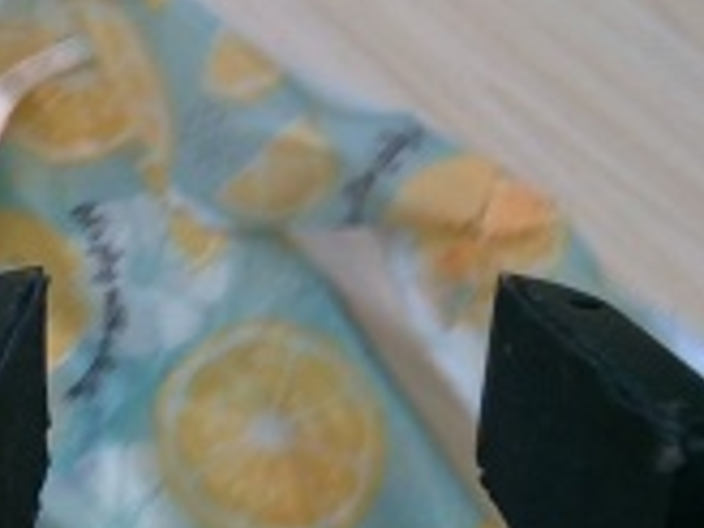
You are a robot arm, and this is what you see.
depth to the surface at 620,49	299 millimeters
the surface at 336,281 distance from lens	229 millimeters
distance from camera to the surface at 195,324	220 millimeters
